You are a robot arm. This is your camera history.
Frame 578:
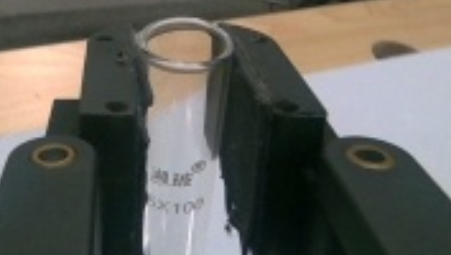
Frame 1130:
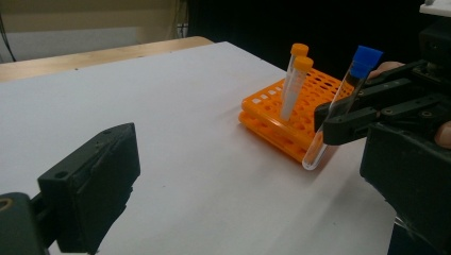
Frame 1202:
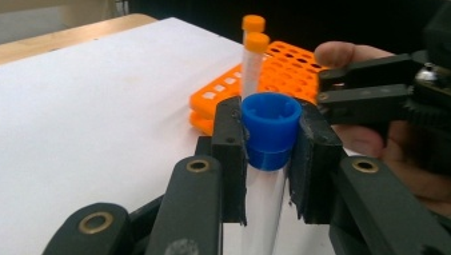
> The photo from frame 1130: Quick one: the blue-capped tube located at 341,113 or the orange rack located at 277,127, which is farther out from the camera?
That would be the orange rack.
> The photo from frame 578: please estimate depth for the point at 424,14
The depth is 568 millimetres.
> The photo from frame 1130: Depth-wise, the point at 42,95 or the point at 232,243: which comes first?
The point at 232,243 is closer to the camera.
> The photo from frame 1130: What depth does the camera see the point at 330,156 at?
It's about 342 millimetres away.
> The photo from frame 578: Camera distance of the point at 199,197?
It's roughly 106 millimetres from the lens.
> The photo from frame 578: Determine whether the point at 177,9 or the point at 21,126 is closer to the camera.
That would be the point at 21,126.
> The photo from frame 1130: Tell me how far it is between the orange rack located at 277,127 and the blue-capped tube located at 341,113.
That's roughly 125 millimetres.
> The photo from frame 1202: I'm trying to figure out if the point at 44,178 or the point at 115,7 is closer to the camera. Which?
Going with the point at 44,178.
